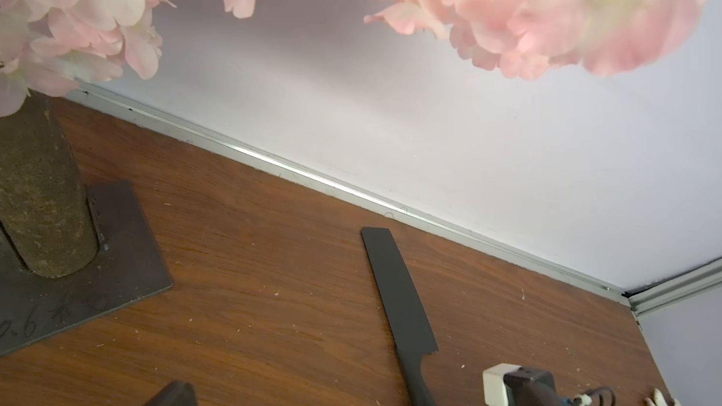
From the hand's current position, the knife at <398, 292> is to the right.
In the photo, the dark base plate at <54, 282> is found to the left of the gripper.
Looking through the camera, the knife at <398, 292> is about 44.1 cm away.
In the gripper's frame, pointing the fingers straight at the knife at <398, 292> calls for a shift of 5.8 cm right and 22.0 cm down.
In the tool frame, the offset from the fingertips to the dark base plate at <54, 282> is 27.3 cm left, 11.1 cm down and 16.9 cm forward.
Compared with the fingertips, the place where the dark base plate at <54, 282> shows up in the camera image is higher.
